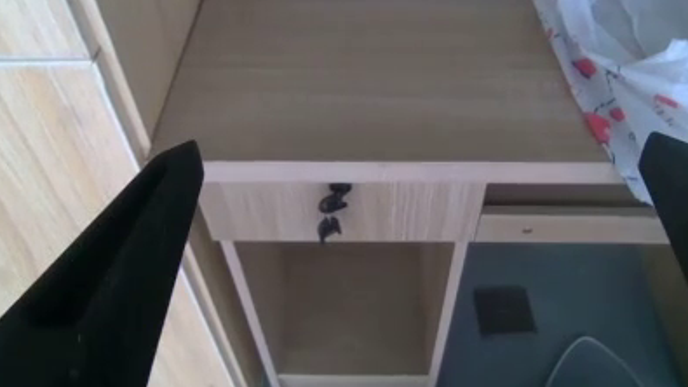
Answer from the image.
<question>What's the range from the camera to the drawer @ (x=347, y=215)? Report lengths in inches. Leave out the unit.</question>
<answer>21.6</answer>
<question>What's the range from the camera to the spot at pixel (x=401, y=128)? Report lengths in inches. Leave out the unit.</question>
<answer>20.0</answer>
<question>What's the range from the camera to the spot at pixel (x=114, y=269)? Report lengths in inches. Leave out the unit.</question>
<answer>3.5</answer>
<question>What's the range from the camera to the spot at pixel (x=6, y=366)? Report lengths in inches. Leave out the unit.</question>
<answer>2.9</answer>
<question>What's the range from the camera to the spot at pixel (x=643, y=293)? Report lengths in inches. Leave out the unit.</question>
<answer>42.1</answer>
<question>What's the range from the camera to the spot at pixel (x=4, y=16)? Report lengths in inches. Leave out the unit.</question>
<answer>15.2</answer>
